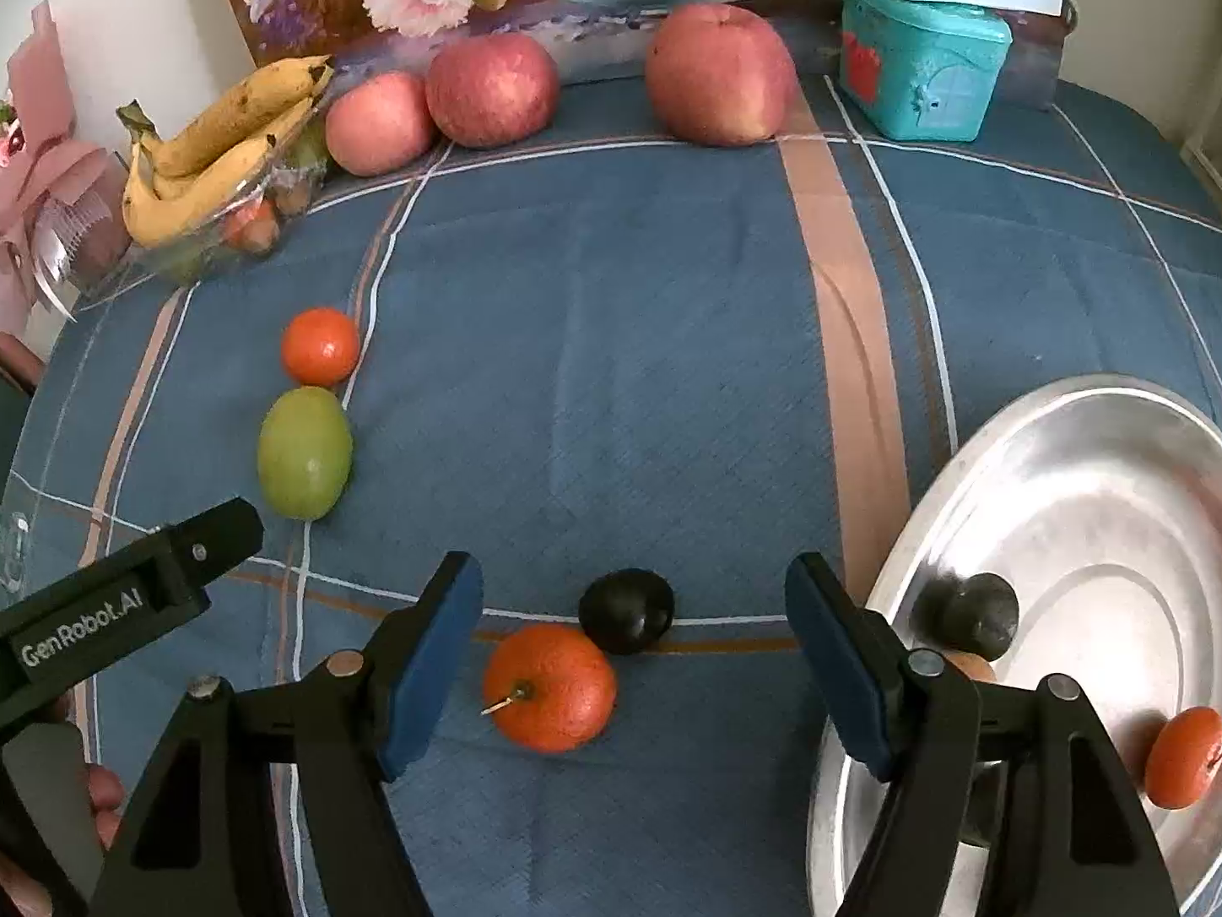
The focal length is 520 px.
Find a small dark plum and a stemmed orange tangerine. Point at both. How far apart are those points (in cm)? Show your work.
Small dark plum: at (625, 611), depth ≈ 13.1 cm
Stemmed orange tangerine: at (549, 687), depth ≈ 11.9 cm
Difference in the image plane ≈ 2.6 cm
Depth difference = 13.1 - 11.9 = 1.2 cm
Distance = sqrt(difference in the image plane^2 + depth difference^2) = sqrt(2.6^2 + 1.2^2) = 2.9 cm
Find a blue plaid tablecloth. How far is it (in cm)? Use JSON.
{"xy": [632, 369], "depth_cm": 18.2}
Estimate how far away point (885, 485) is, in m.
0.15
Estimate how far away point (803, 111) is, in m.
0.24
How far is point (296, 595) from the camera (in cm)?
16.4
